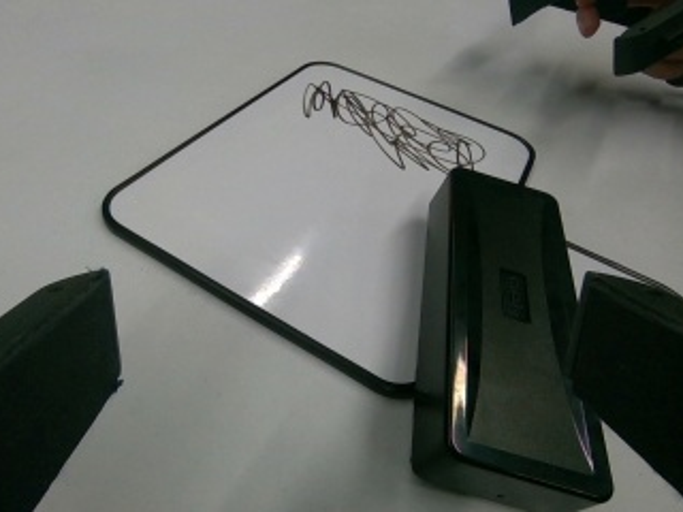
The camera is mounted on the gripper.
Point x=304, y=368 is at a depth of 0.167 m.
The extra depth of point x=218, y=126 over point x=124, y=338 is 0.094 m.
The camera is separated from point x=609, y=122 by 0.348 m.
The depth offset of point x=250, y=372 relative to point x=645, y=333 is 0.087 m.
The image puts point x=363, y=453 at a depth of 0.151 m.
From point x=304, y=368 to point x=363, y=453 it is 0.035 m.
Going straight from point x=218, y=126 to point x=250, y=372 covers 0.152 m.
